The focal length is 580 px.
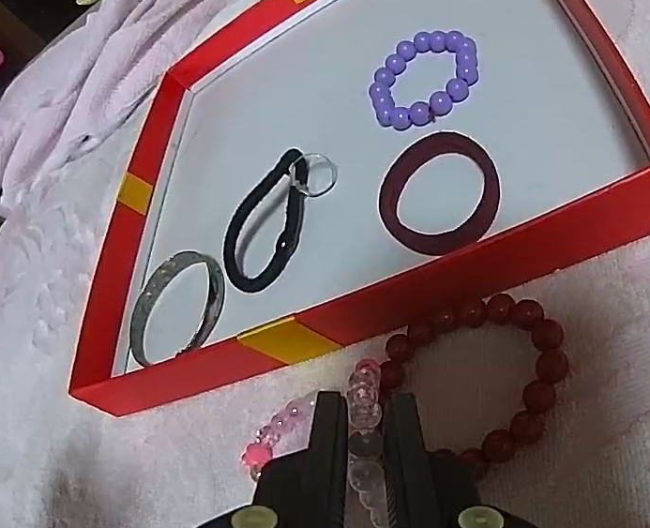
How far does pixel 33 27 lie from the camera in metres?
0.895

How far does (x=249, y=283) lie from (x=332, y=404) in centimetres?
13.5

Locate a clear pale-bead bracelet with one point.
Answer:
(365,446)

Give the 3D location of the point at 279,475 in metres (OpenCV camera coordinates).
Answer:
(-0.008, 0.037, 0.096)

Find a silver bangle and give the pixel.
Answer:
(177, 309)

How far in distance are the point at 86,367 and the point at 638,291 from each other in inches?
9.53

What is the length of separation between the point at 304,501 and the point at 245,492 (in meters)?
0.125

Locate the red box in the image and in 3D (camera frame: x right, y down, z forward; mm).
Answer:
(499, 254), at (50, -3, 161)

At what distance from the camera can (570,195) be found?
0.178 metres

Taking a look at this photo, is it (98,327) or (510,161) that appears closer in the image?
(510,161)

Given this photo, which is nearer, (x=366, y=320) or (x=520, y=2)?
(x=366, y=320)

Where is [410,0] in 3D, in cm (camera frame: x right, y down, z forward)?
(4.7, -14.9, 29.9)

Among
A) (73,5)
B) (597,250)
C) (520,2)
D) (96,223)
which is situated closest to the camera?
(597,250)

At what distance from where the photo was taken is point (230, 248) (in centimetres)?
25.4

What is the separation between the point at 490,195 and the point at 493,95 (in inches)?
2.07

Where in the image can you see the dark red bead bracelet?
(485,381)

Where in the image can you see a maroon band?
(440,207)

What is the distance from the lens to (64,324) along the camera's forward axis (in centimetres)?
37.3

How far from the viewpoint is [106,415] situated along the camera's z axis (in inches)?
11.26

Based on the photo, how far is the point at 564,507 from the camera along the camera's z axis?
13.2 centimetres

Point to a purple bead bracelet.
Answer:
(426,76)

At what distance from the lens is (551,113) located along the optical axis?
0.653 feet

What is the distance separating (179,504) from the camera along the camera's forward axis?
0.721ft
